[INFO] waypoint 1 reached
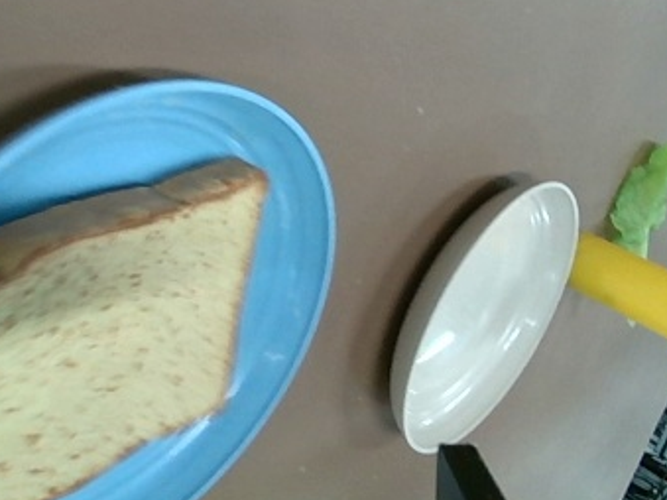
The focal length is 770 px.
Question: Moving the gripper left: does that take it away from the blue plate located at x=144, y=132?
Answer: no

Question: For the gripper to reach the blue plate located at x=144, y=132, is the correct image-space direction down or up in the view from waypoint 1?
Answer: up

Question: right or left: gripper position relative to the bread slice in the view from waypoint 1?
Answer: right

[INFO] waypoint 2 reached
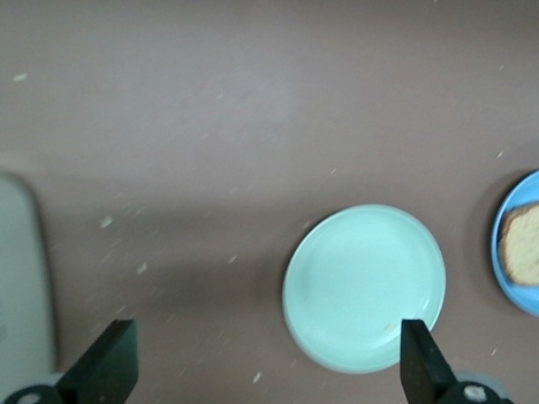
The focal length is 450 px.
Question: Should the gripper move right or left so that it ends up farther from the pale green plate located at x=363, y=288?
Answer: left

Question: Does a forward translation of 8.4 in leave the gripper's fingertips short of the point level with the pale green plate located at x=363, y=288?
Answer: yes

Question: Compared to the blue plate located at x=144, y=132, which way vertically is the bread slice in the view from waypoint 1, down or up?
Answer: down

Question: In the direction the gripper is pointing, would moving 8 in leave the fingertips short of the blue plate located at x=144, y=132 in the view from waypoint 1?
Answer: no

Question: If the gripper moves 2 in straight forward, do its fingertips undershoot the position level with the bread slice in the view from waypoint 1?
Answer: yes

